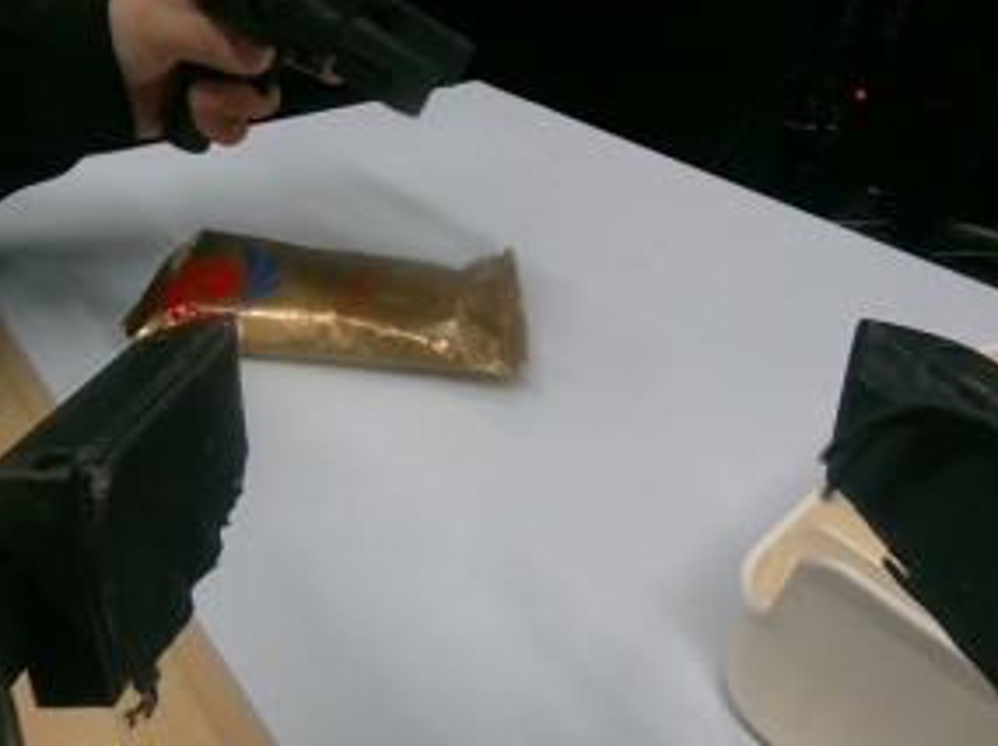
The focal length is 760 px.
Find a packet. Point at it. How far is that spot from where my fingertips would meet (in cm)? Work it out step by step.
Where the fingertips would meet: pixel (520, 383), depth ≈ 11.2 cm
Packet: pixel (334, 309), depth ≈ 37.3 cm
Forward = object depth - fingertip depth = 37.3 - 11.2 = 26.1 cm
Right of the fingertips ≈ -7.0 cm
Down from the fingertips ≈ -1.7 cm
Total distance = √(forward² + right² + down²) = √(26.1² + (-7.0)² + (-1.7)²) = 27.1 cm
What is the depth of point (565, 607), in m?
0.269
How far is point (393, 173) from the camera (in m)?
0.571
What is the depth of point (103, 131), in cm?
35.4
